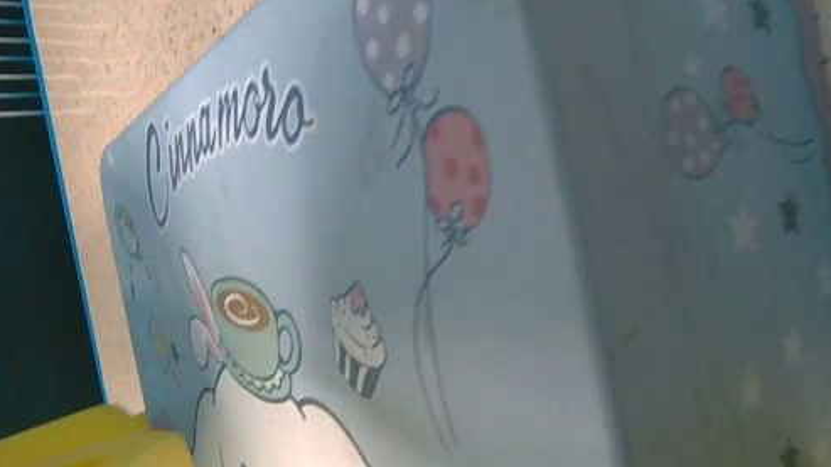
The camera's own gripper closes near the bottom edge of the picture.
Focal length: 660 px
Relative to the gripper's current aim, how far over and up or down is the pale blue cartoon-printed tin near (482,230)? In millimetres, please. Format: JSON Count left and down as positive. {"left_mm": 4, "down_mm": -41}
